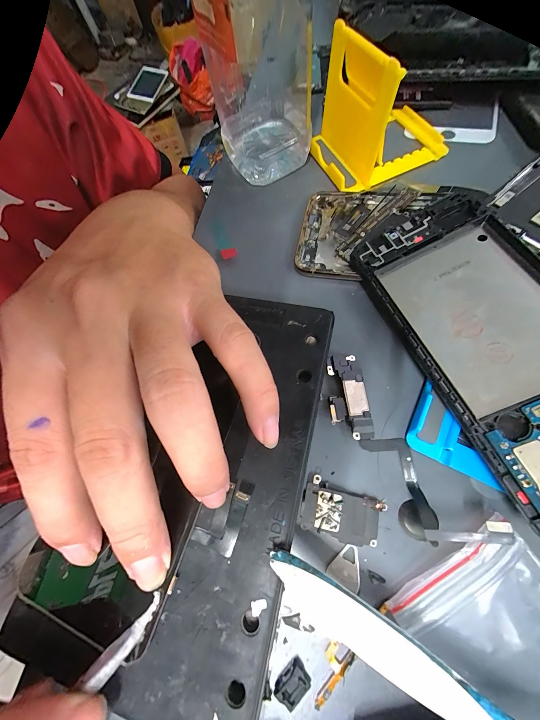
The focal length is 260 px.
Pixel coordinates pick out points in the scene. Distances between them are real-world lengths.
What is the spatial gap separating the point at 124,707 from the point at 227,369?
0.128 m

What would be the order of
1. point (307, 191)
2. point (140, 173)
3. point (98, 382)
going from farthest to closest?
1. point (140, 173)
2. point (307, 191)
3. point (98, 382)

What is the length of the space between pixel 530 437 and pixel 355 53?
227 millimetres

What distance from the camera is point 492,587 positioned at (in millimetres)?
100

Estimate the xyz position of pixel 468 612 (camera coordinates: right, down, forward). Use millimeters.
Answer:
(76, 97, 99)

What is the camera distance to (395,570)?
0.110 meters

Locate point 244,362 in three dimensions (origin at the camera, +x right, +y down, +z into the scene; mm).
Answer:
(-10, 1, 97)

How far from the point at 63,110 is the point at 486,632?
37.0 cm

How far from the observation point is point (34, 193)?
184 mm

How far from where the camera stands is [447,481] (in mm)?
118

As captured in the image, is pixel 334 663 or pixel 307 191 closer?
pixel 334 663

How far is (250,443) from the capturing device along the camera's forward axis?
4.72 inches

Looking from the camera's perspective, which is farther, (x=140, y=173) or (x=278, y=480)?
(x=140, y=173)

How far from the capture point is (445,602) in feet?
0.333

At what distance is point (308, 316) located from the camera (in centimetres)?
14.0

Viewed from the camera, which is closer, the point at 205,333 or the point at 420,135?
the point at 205,333

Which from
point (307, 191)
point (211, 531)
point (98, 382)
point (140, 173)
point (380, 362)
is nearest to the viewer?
point (98, 382)

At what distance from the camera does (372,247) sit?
15.2 centimetres

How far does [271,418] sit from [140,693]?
0.110 meters

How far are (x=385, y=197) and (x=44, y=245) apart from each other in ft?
0.846

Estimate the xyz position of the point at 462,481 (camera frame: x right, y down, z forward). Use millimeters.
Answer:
(87, 55, 117)

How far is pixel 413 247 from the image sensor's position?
0.475ft

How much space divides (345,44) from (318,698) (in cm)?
33.4
